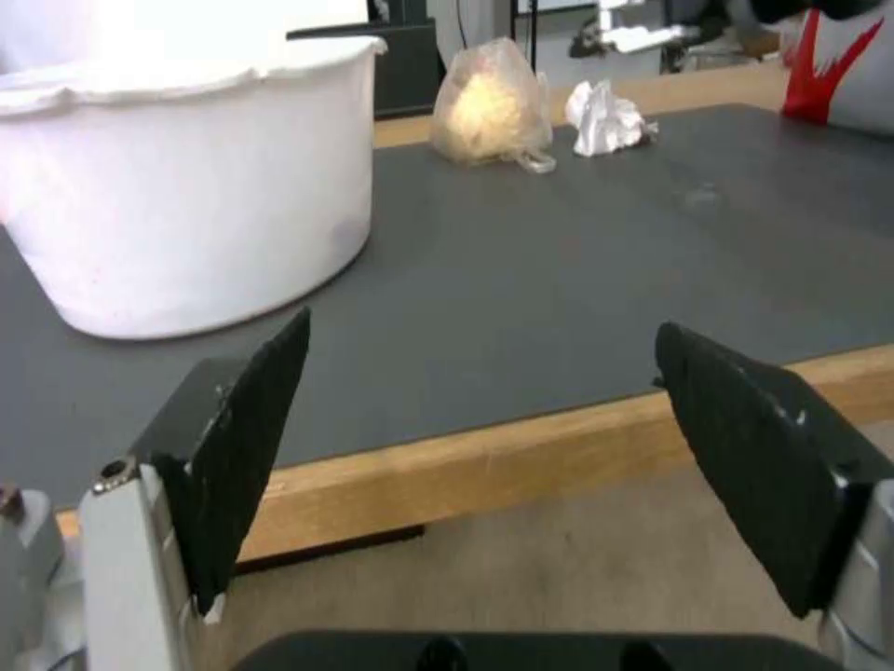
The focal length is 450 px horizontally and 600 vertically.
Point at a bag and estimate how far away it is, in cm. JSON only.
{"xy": [492, 105], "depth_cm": 39.8}
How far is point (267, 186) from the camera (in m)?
0.206
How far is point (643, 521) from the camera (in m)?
1.129
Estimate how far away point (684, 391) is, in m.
0.109
